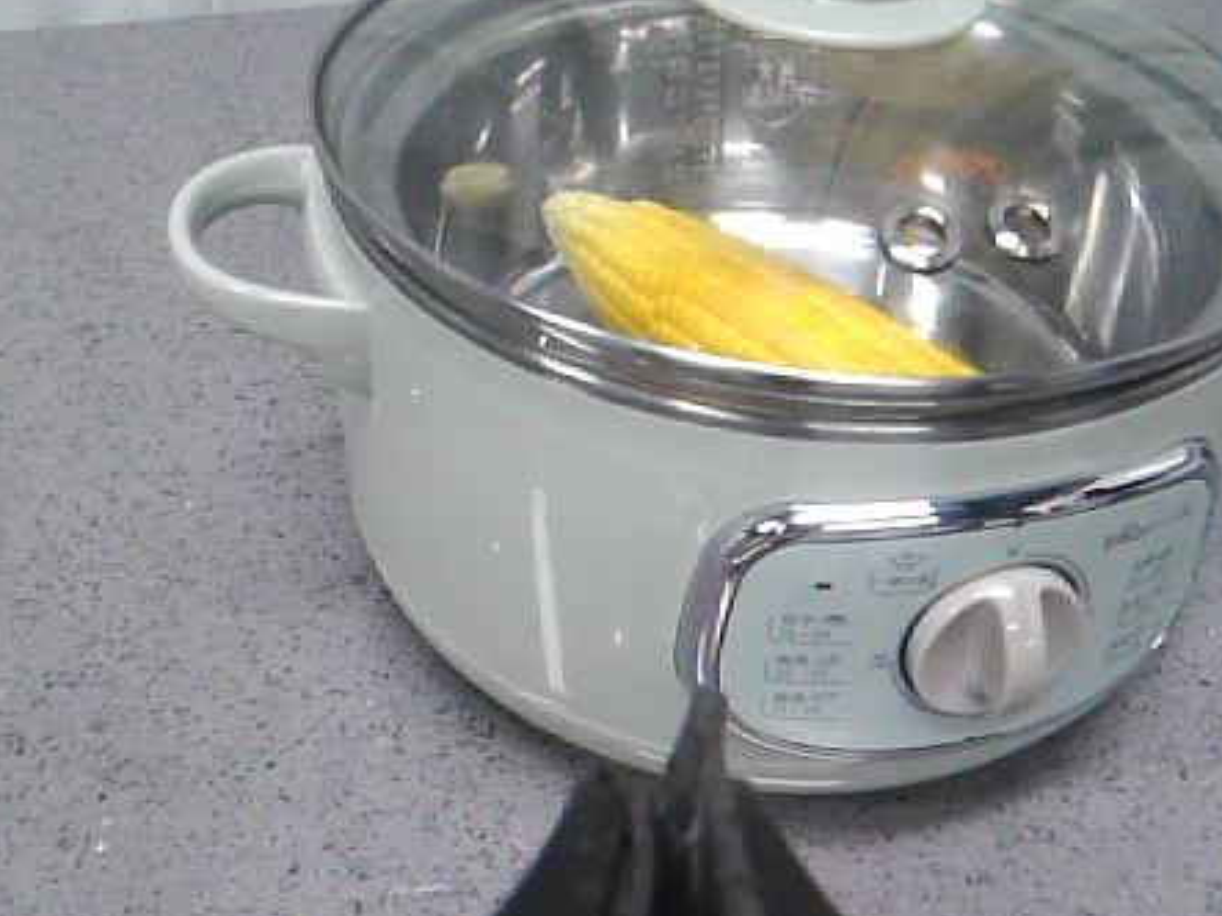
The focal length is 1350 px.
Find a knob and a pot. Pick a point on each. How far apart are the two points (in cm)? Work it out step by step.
Knob: pixel (997, 638), depth ≈ 27.4 cm
Pot: pixel (911, 572), depth ≈ 26.7 cm
Gap across the image ≈ 2.3 cm
Depth gap = 27.4 - 26.7 = 0.7 cm
Straight-line distance = √(gap across the image² + depth gap²) = √(2.3² + 0.7²) = 2.4 cm
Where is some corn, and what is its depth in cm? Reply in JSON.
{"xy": [660, 274], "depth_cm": 36.3}
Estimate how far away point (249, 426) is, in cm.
44.6
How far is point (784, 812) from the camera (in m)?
0.349
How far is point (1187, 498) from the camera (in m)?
0.283
